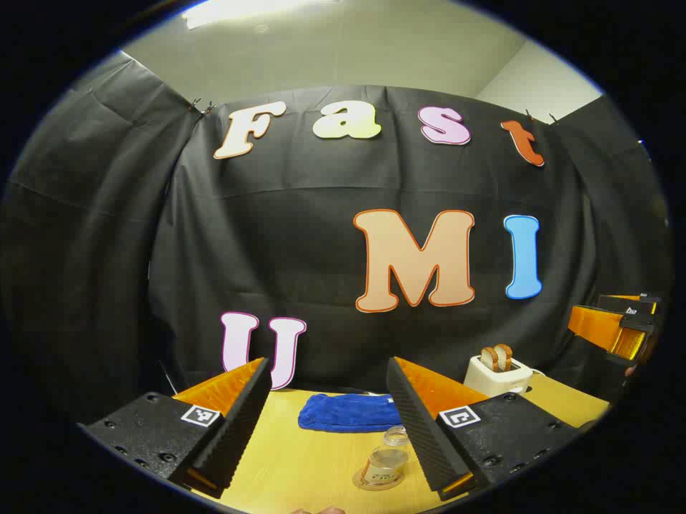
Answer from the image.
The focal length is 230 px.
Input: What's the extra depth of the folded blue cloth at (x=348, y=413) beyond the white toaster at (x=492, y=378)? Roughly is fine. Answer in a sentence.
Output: I'd say 78 mm.
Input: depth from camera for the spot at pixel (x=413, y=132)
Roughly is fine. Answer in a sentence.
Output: It's 631 mm away.
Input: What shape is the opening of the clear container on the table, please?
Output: It is round.
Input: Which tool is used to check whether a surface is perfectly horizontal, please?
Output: A spirit level
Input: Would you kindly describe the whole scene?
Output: A gripper's two jaws reach over a light yellowish table that holds a piece of cloth, a clear container and a toaster with bread in it. Behind the table, a dark curtain is decorated with large colourful letters, and another gripper-like device is visible at the right.
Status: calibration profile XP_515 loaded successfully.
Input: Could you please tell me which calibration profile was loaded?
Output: XP_515
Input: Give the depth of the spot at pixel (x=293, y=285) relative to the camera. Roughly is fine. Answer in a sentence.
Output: I'd estimate 600 mm.
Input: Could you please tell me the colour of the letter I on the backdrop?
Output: The letter I is blue.
